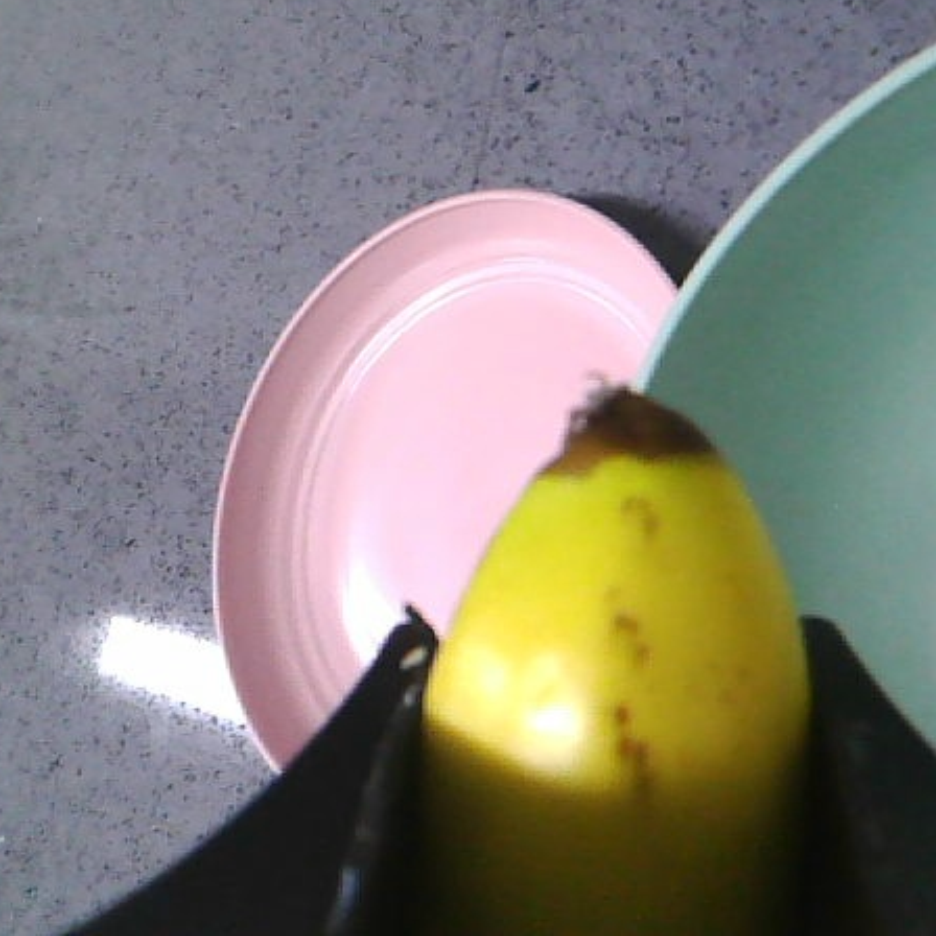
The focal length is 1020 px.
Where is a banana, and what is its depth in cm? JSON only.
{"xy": [619, 696], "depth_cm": 7.9}
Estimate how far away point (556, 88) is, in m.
0.353
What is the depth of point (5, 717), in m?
0.440
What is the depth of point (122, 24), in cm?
54.4
